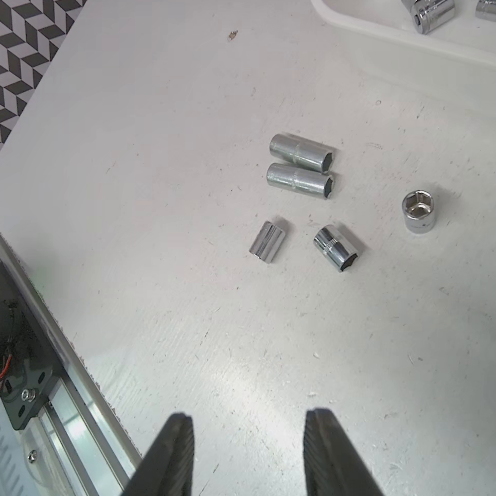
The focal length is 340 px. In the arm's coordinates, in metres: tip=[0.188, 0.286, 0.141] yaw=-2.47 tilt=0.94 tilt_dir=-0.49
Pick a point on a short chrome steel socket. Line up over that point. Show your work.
Short chrome steel socket: at (333, 243)
Where the gripper would land: (332, 392)
Gap right in the image ≈ 0.012 m
Gap up in the image ≈ 0.079 m
Image right, in the arm's axes = (cos(yaw), sin(yaw)) = (cos(-2.47), sin(-2.47)) = (-0.783, -0.622)
Image up, in the arm's axes = (-sin(yaw), cos(yaw)) = (0.622, -0.783)
Move = gap right × image right + gap up × image up = 0.012 × (-0.783, -0.622) + 0.079 × (0.622, -0.783) = (0.040, -0.069) m
Goal = tip + move = (0.188, 0.286) + (0.040, -0.069) = (0.228, 0.217) m
Length of the move = √(0.040² + (-0.069)²) = 0.080 m
Lined up before the move (within 0.02 m)? 0.080 ≥ 0.02, so no
